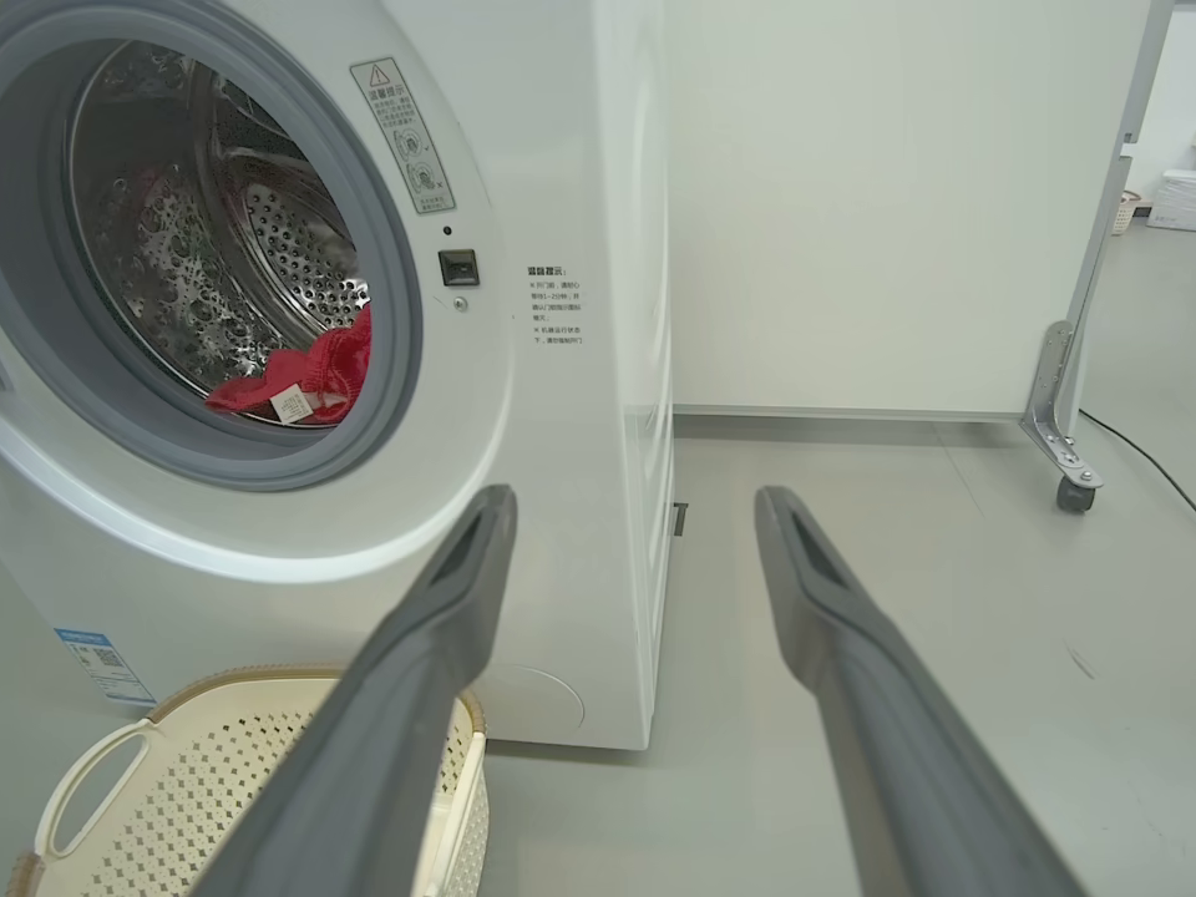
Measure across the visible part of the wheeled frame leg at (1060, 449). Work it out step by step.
Actual size ≈ 23.9 cm
Endpoints: (1043, 347), (1071, 511)
Size in the image = √((1071 - 1043)² + (511 - 347)²) = 166 px
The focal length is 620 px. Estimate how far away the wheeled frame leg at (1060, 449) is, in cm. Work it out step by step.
Distance from the camera = focal length · actual size / size in the image = 620 · 23.9 / 166 = 89.3 cm
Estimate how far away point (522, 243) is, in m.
0.318
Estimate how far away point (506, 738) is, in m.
0.543
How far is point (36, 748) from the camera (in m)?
0.593
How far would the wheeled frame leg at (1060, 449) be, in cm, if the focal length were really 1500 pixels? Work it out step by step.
Distance from the camera = focal length · actual size / size in the image = 1500 · 23.9 / 166 = 216.0 cm
